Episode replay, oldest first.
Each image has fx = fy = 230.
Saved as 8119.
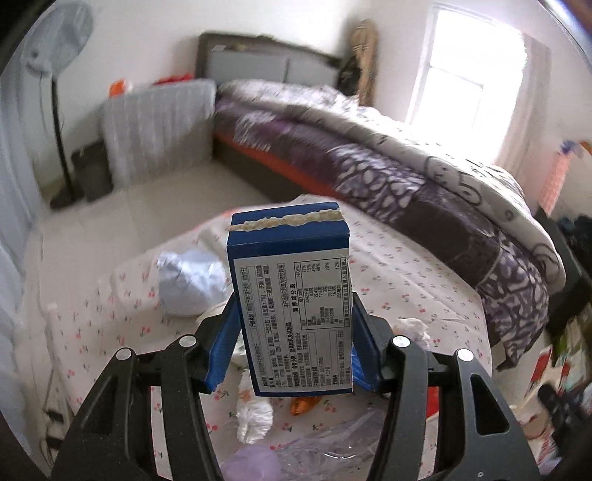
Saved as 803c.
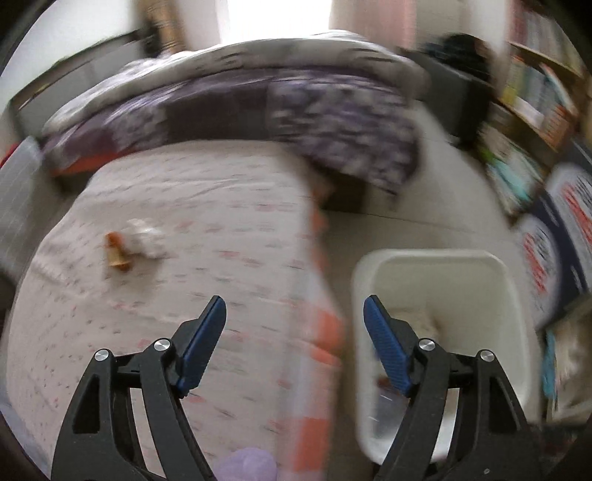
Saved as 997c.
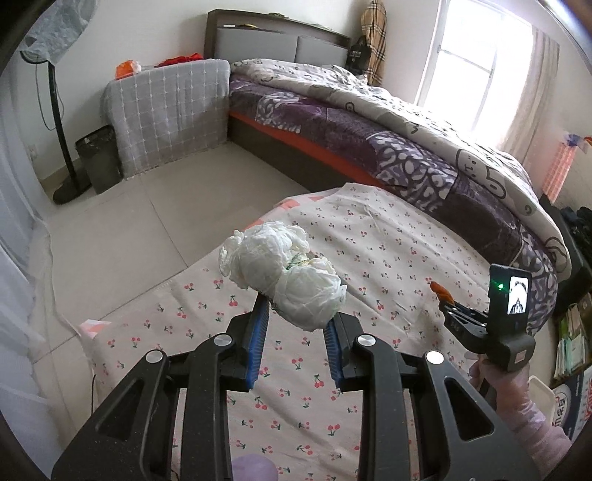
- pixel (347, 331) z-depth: 86 millimeters
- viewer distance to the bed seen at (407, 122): 669 millimeters
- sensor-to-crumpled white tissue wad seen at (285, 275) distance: 95 millimeters
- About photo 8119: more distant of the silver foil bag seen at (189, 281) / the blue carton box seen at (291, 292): the silver foil bag
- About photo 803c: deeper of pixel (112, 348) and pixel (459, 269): pixel (459, 269)
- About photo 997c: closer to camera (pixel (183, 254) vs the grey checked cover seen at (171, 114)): pixel (183, 254)
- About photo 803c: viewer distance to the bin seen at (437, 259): 225 millimeters
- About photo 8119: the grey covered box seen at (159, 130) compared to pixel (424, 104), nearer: the grey covered box seen at (159, 130)
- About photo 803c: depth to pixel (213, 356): 170 millimeters
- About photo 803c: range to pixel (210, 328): 92 millimeters
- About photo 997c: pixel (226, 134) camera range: 1182 millimeters
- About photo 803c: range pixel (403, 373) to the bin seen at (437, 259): 206 millimeters
